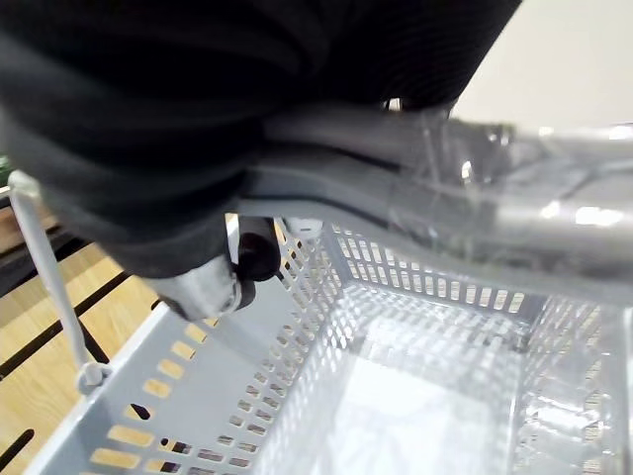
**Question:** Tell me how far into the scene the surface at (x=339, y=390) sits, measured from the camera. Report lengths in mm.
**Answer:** 322

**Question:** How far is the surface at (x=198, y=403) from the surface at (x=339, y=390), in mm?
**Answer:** 162

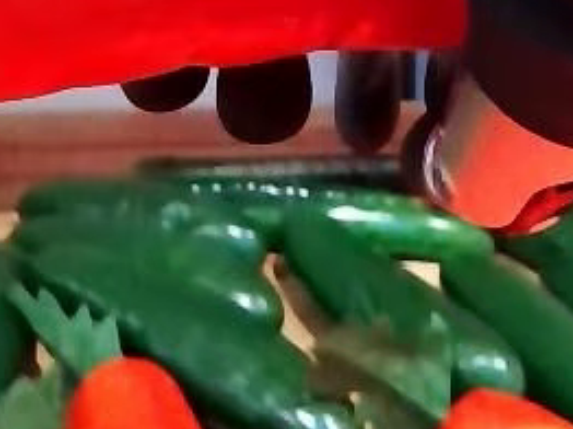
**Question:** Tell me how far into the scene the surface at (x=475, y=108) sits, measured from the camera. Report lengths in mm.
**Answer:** 83

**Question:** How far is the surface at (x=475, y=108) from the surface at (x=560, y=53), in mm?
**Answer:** 22

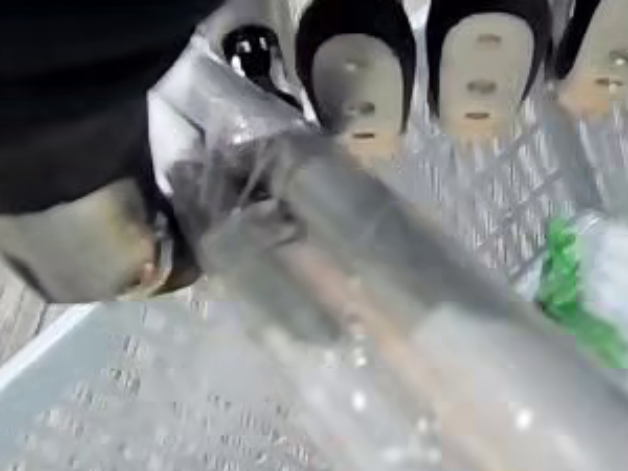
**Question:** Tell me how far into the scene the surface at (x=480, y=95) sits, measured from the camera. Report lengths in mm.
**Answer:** 113

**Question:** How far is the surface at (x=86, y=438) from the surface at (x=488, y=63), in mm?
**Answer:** 264

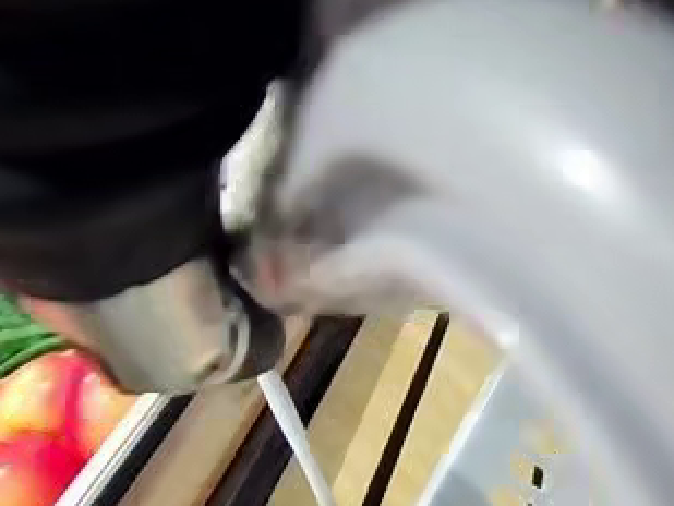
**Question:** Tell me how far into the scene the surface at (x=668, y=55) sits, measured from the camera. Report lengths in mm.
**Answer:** 45

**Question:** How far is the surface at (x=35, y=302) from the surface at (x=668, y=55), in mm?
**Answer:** 82

